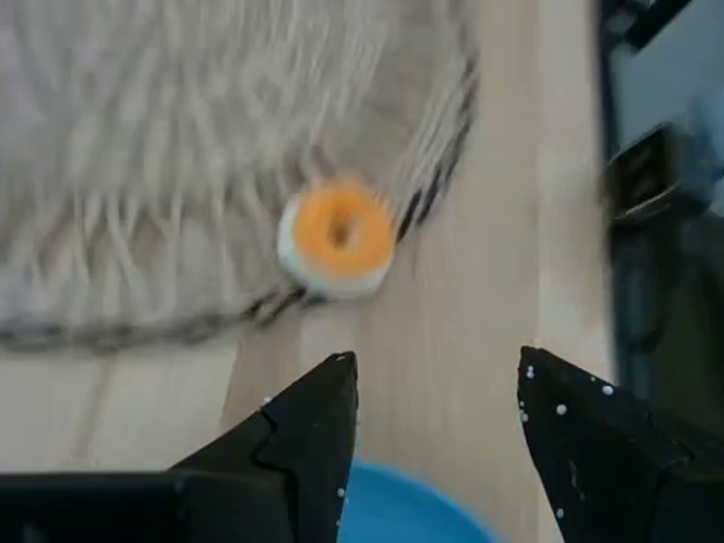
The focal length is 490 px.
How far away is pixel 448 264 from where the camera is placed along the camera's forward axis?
242 millimetres

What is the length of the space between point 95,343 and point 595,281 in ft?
0.789

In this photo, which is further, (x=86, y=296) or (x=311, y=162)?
(x=311, y=162)

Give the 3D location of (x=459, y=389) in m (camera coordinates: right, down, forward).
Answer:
(0.045, 0.054, 0.221)

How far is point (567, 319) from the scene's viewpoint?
0.249 meters

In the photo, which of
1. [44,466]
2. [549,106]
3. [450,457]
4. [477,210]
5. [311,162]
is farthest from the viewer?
[549,106]

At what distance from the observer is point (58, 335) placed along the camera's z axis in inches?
7.20

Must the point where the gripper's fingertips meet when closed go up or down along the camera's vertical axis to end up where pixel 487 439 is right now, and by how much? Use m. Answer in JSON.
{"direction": "down", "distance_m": 0.055}

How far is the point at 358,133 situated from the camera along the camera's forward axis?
0.816 feet

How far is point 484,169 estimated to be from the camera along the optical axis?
0.269 meters

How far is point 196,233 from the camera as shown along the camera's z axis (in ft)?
0.688

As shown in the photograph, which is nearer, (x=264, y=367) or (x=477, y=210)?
(x=264, y=367)

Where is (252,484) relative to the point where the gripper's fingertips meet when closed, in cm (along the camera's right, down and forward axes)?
(-2.7, 0.1, -6.0)

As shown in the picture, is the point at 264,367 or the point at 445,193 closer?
the point at 264,367

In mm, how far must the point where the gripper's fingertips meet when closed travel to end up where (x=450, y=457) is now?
119

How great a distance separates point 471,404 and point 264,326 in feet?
0.324

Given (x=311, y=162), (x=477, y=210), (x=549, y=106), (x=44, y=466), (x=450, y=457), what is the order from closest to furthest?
1. (x=44, y=466)
2. (x=450, y=457)
3. (x=311, y=162)
4. (x=477, y=210)
5. (x=549, y=106)

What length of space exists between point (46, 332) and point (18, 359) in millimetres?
13

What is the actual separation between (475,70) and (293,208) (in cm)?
16.1

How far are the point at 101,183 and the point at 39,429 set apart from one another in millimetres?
97

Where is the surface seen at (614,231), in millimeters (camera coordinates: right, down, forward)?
(147, -23, 275)

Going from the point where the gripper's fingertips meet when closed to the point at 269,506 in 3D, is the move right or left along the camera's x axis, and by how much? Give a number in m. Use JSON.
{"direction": "left", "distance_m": 0.026}

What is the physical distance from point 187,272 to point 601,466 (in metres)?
0.173

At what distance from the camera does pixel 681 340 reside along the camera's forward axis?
26.2cm

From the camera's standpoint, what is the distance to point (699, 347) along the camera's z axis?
264 mm

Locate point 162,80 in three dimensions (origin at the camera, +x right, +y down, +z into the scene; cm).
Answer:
(-9.1, -8.8, 22.9)

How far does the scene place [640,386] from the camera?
9.73 inches
